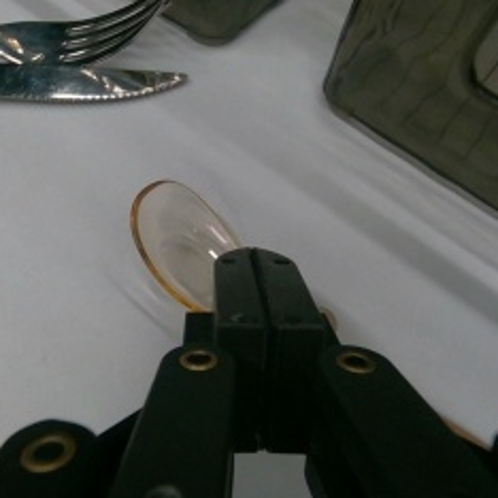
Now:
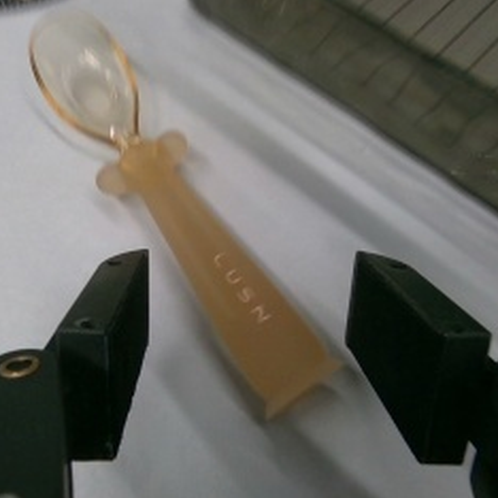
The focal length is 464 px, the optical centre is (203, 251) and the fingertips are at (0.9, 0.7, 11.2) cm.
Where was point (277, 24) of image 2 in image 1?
[447, 142]
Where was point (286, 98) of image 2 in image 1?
[448, 213]
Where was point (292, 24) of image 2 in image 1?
[474, 144]
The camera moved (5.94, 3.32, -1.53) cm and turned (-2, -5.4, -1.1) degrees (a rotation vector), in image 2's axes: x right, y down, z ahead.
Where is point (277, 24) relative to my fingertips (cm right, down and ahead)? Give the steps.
Same point in image 1: (447, 142)
Lens distortion: small
With the camera's turn undone = (447, 142) rotated by (2, 5.4, 1.1) degrees = (511, 123)
Disparity in x = 511 - 277 = 234 px
Pixels from centre = 511 - 203 = 308 px
Depth = (focal length * move right - pixels from centre * move ahead) / disparity = (464 * 5.94 - 308 * (-1.53)) / 234 = (2756.16 - (-471.24)) / 234 = 3227.4 / 234 = 13.8 cm
Right of the camera = (x - centre x) * depth / focal length = (277 - 203) * 13.8 / 464 = 2.2 cm
Down from the camera = (y - centre y) * depth / focal length = (24 - 251) * 13.8 / 464 = -6.8 cm
From the fingertips = (right, down, depth) - fingertips = (2.2, -6.8, 13.8) - (0.9, 0.7, 11.2) = (1.3, -7.5, 2.6) cm
Would closing now pinch that exact spot? no
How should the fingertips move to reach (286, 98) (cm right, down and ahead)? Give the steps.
Same point in image 1: (448, 213)
Lens distortion: small
With the camera's turn undone = (448, 213) rotated by (2, 5.4, 1.1) degrees = (509, 199)
Disparity in x = 509 - 286 = 223 px
Pixels from centre = 509 - 203 = 306 px
Depth = (focal length * move right - pixels from centre * move ahead) / disparity = (464 * 5.94 - 306 * (-1.53)) / 223 = (2756.16 - (-468.18)) / 223 = 3224.34 / 223 = 14.5 cm
Right of the camera = (x - centre x) * depth / focal length = (286 - 203) * 14.5 / 464 = 2.6 cm
Down from the camera = (y - centre y) * depth / focal length = (98 - 251) * 14.5 / 464 = -4.8 cm
From the fingertips = (right, down, depth) - fingertips = (2.6, -4.8, 14.5) - (0.9, 0.7, 11.2) = (1.7, -5.5, 3.3) cm
Would closing now pinch that exact spot? no
